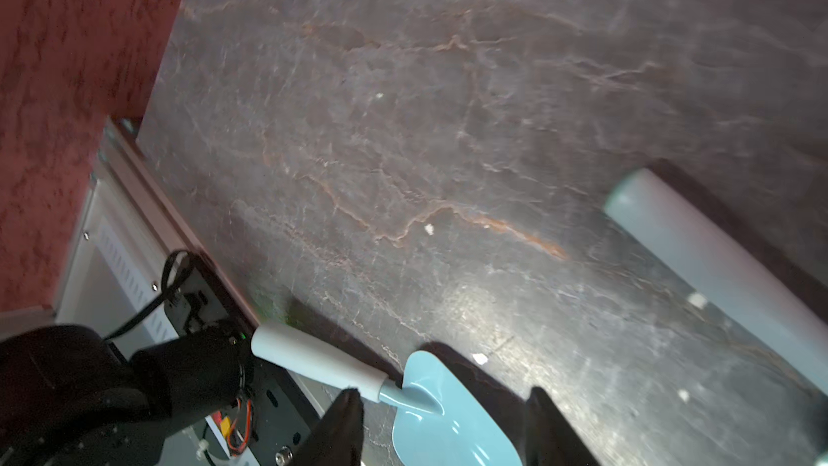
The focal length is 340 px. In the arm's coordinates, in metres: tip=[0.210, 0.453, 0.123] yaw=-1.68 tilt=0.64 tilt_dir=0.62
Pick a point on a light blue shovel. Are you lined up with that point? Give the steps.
Light blue shovel: pixel (663, 217)
Spot straight below the gripper: (525, 314)
Gap right in the image ≈ 0.063 m
Gap up in the image ≈ 0.052 m
Image right, in the arm's axes = (cos(yaw), sin(yaw)) = (cos(-1.68), sin(-1.68)) = (-0.109, -0.994)
Image up, in the arm's axes = (-sin(yaw), cos(yaw)) = (0.994, -0.109)
Move = gap right × image right + gap up × image up = 0.063 × (-0.109, -0.994) + 0.052 × (0.994, -0.109) = (0.045, -0.068) m
New position = tip + move = (0.210, 0.453) + (0.045, -0.068) = (0.255, 0.385) m
Distance to move = √(0.045² + (-0.068)²) = 0.082 m
Lined up (within 0.02 m)? 0.082 ≥ 0.02, so no
